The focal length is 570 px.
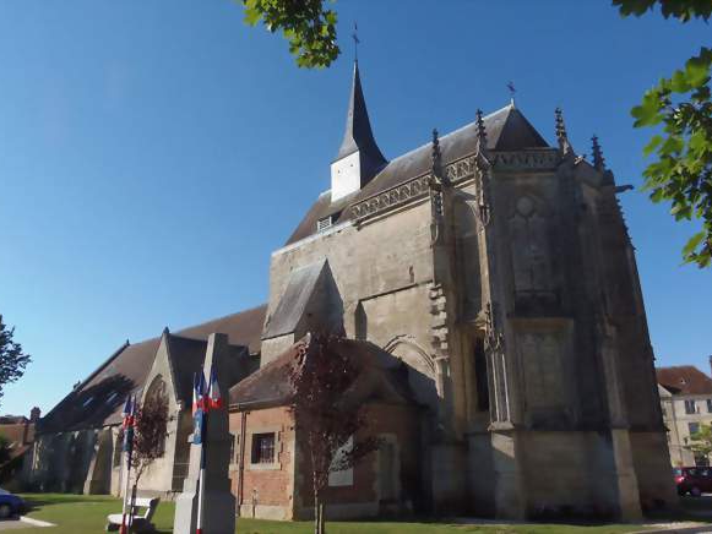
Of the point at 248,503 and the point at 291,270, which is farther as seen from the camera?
the point at 291,270

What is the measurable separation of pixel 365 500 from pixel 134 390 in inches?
791

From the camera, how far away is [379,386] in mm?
18476

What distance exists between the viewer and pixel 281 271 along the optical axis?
28791mm

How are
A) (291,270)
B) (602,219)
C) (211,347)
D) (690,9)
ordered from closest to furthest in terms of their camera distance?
(690,9) → (211,347) → (602,219) → (291,270)

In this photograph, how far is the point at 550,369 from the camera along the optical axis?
18272 millimetres

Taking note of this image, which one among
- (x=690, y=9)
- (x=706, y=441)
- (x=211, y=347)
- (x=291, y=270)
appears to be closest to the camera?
(x=690, y=9)

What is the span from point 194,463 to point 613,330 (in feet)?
44.4

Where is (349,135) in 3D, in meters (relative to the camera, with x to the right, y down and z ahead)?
(-0.33, -7.12, 30.69)

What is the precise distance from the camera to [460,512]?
17534mm

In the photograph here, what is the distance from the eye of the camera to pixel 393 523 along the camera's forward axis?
14.6 metres

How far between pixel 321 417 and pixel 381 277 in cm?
1201

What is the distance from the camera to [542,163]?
20173 mm

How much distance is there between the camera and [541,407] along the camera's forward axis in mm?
17888

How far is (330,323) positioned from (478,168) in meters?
9.58

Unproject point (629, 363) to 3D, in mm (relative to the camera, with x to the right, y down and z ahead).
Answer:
(9692, 3410, 19989)

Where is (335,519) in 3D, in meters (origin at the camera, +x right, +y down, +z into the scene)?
(-0.58, 7.06, 15.85)

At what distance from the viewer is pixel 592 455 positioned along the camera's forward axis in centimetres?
1704

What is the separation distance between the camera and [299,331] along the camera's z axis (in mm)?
23942

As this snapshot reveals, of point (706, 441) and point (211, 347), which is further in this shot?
point (706, 441)

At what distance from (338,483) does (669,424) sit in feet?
132

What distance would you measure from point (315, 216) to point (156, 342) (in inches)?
608

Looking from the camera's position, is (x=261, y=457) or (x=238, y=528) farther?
(x=261, y=457)
